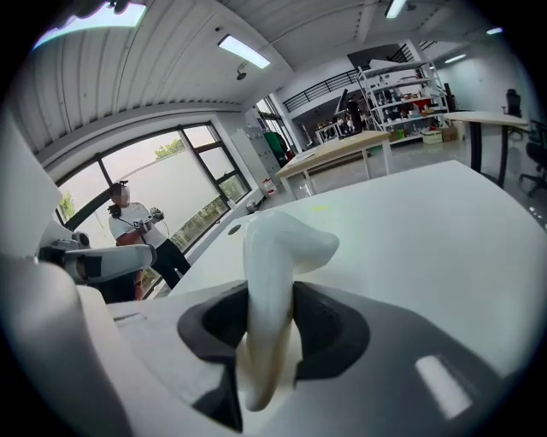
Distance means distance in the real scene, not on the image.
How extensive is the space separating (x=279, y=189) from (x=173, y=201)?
238.8 cm

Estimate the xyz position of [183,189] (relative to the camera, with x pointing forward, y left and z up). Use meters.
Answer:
(2.098, 1.736, 0.512)

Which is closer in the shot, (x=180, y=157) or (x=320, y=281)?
(x=320, y=281)

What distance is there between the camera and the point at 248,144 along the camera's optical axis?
8.776 feet

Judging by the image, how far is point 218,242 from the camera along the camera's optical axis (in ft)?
1.435

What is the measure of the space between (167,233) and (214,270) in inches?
86.67

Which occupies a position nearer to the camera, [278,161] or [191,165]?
[191,165]

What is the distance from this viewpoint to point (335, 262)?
0.571 ft

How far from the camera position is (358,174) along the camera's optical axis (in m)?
1.979

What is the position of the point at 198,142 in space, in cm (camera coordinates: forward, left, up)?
(244.2, 175.0, 169.5)

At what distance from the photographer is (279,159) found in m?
3.927

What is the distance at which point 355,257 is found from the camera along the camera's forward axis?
6.36 inches

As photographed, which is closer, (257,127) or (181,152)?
(181,152)

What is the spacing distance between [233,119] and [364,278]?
4162mm

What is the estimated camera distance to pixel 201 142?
2504mm

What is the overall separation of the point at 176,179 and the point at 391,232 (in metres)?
2.830

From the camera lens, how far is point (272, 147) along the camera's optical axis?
3645 mm
